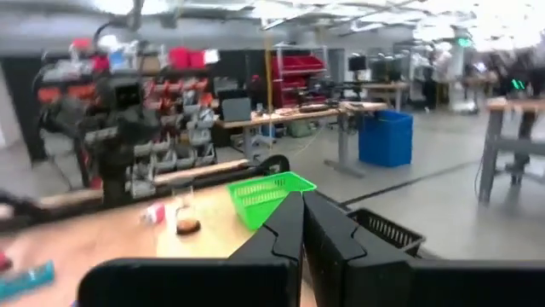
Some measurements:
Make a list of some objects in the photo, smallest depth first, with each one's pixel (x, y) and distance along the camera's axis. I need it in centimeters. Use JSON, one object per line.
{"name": "black plastic basket", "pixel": [409, 241], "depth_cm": 36.5}
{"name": "brown round object", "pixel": [190, 225], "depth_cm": 50.5}
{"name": "red and white bottle", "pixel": [154, 214], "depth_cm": 54.6}
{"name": "green plastic basket", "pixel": [254, 200], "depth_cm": 59.0}
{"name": "gray storage bin", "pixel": [167, 163], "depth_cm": 219.4}
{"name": "gray storage bin", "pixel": [205, 119], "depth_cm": 222.7}
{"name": "gray storage bin", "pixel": [235, 109], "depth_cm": 230.0}
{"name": "gray storage bin", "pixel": [186, 155], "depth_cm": 231.4}
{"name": "gray storage bin", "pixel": [207, 158], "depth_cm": 235.3}
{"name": "blue plastic bin", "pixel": [385, 138], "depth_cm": 311.7}
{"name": "red storage rack", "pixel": [294, 72], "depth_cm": 474.9}
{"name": "computer monitor", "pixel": [356, 63], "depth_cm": 515.4}

